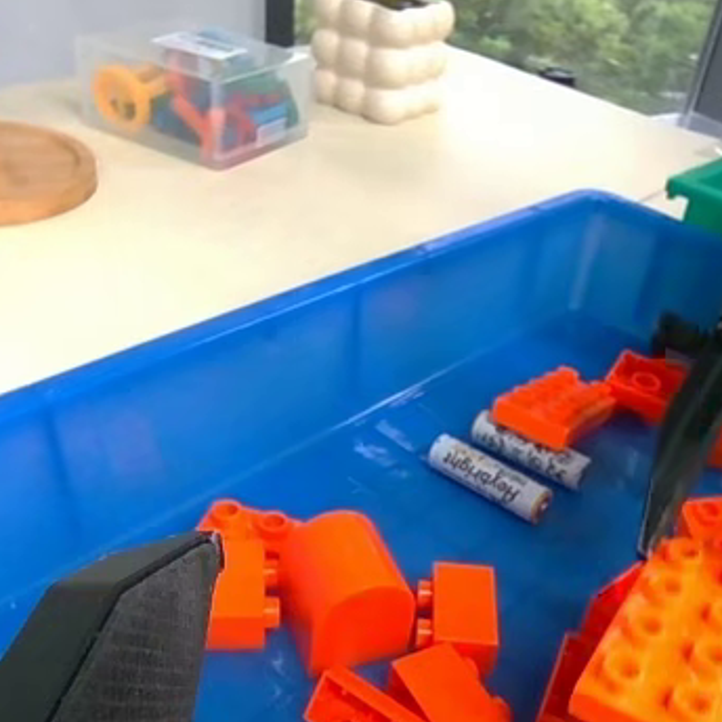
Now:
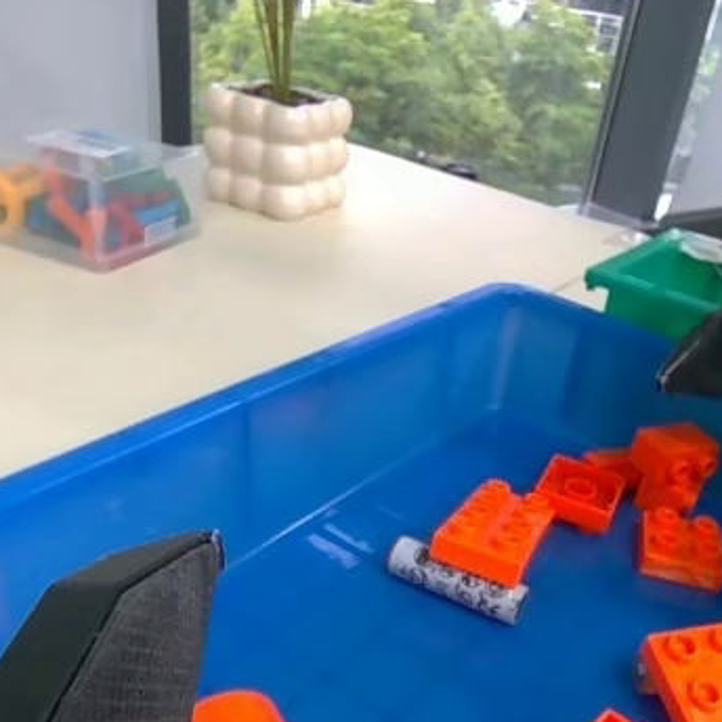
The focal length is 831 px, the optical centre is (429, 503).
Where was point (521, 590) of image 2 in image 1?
[584, 460]
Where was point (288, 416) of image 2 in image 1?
[391, 300]
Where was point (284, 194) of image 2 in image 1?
[385, 97]
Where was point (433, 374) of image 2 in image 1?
[519, 271]
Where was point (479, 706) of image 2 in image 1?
[541, 551]
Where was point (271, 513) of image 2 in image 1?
[372, 384]
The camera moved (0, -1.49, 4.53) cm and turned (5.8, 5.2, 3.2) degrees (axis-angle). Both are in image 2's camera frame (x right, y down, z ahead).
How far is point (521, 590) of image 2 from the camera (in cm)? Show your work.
Match in image 1: (584, 460)
Lens distortion: small
Corrected for the turn = (584, 460) rotated by (-5.8, -5.2, -3.2) degrees = (507, 538)
Shift in y = 538 − 590 = -52 px
Pixels from centre = 538 − 503 = 35 px
Depth = (focal length × move down − pixels from centre × move ahead) / shift = (831 × (-1.49) − 35 × 4.53) / (-52) = (-1238.19 − 158.55) / (-52) = -1396.74 / (-52) = 26.9 cm
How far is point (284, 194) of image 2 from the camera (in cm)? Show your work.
Match in image 1: (385, 97)
Lens distortion: small
Corrected for the turn = (385, 97) rotated by (-5.8, -5.2, -3.2) degrees = (293, 198)
Shift in x = 293 − 284 = 9 px, too small to triangulate
Estimated depth ≈ 60.0 cm
